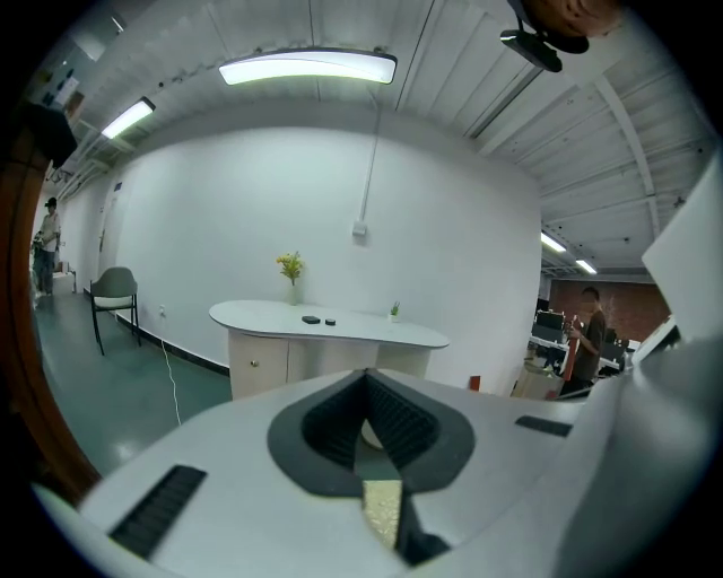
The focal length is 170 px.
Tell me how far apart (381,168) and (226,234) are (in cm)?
126.6

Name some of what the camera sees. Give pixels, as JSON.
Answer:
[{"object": "person", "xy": [586, 338]}, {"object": "chair", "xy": [114, 292]}]

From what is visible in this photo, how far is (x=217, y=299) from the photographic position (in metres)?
1.068

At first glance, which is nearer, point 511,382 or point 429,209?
point 429,209

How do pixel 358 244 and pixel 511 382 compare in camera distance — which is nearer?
pixel 358 244

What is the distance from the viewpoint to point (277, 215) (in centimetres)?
107.8

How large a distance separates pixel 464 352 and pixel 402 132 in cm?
195.8

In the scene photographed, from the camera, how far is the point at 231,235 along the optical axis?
41.17 inches

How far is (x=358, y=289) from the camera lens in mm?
1175

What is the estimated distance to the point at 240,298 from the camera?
3.571 feet

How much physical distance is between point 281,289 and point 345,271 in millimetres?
461

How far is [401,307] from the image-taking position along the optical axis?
1.212 metres

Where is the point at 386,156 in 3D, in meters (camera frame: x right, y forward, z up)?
(0.175, 1.129, 1.035)

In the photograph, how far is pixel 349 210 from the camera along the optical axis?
113.2 cm

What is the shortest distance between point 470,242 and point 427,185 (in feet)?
1.873

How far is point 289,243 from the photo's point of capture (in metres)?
1.104

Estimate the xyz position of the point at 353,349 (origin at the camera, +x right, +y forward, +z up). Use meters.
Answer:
(-0.082, 1.188, -0.440)
